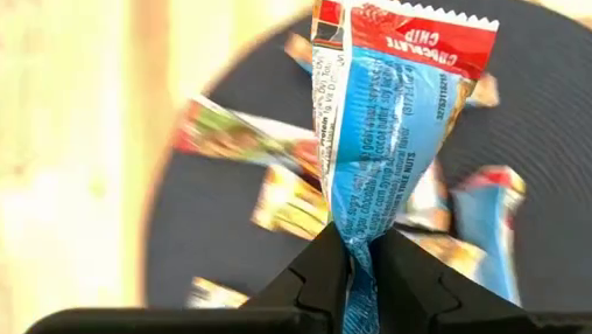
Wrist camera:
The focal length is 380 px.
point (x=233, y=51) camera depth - 27.9 cm
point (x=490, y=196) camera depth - 21.1 cm
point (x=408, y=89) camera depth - 8.1 cm
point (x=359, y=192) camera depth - 8.6 cm
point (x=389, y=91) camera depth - 8.1 cm
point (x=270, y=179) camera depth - 24.4 cm
